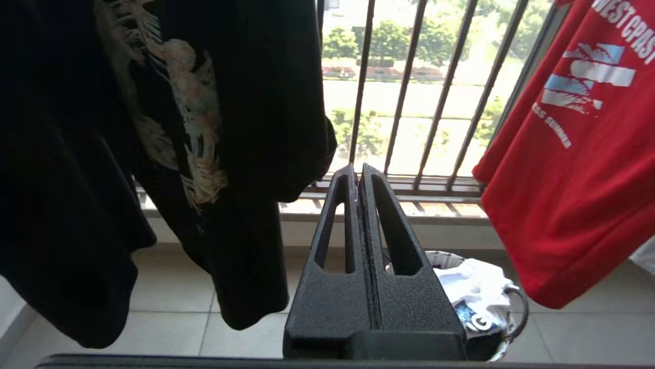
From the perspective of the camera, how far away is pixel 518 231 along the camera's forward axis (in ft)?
2.13

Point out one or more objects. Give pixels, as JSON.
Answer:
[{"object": "tiled floor", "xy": [168, 313]}, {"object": "garment", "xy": [573, 154]}]

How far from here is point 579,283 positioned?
549 mm
